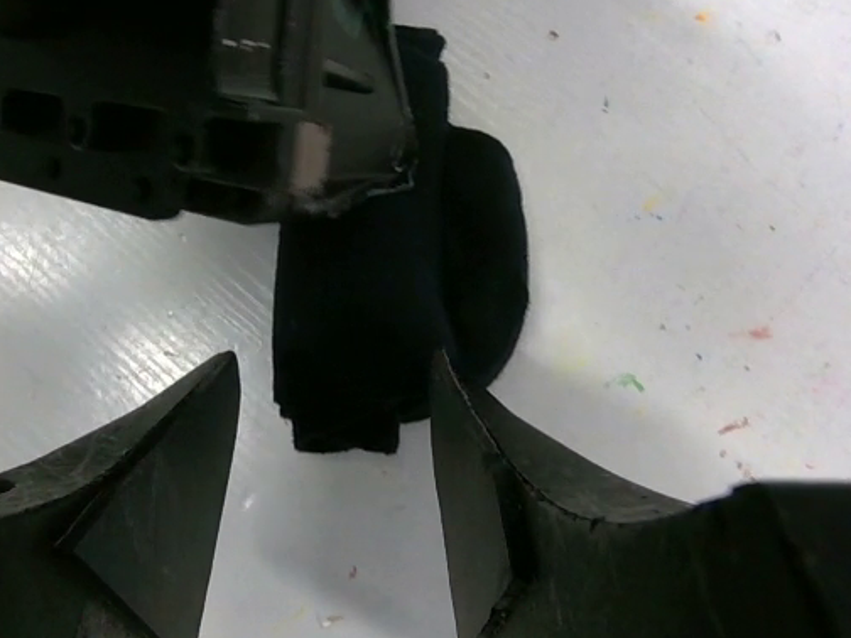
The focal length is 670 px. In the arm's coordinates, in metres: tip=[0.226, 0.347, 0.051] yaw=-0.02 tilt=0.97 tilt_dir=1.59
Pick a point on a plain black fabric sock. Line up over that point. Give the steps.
Plain black fabric sock: pixel (417, 274)
Where the gripper would land: (337, 372)
Error right in the picture ≈ 0.020 m
Error up in the picture ≈ 0.023 m
Picture right, in the arm's axes = (cos(yaw), sin(yaw)) = (cos(-0.02), sin(-0.02)) = (1.000, -0.020)
Picture up, in the arm's axes = (-sin(yaw), cos(yaw)) = (0.020, 1.000)
Move = error right · picture right + error up · picture up = 0.020 · (1.000, -0.020) + 0.023 · (0.020, 1.000) = (0.020, 0.023) m
New position = tip + move = (0.226, 0.347) + (0.020, 0.023) = (0.246, 0.370) m
Length of the move = √(0.020² + 0.023²) = 0.030 m
Lined up before the move (within 0.02 m)? 0.030 ≥ 0.02, so no
